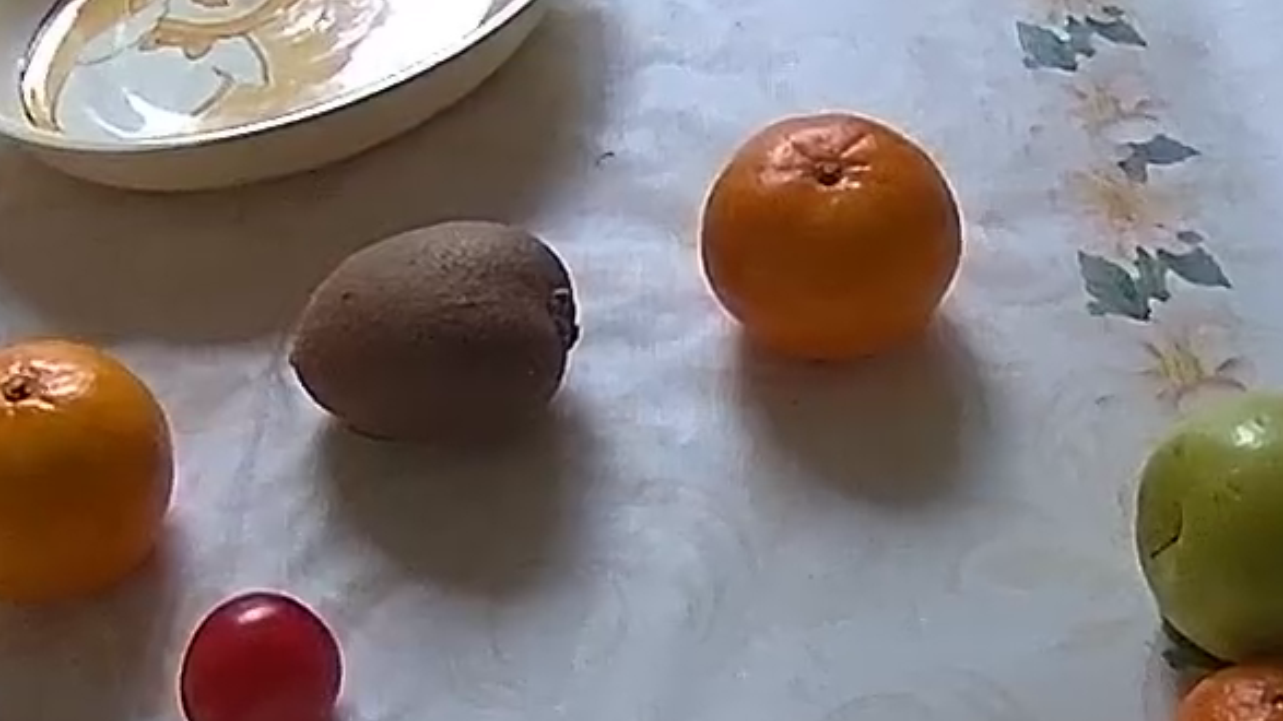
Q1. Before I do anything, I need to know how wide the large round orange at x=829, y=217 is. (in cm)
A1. 5.6

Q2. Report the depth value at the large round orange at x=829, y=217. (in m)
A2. 0.336

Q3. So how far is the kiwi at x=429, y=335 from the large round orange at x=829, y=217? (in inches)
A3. 3.4

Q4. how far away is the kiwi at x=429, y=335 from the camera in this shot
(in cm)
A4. 32.6

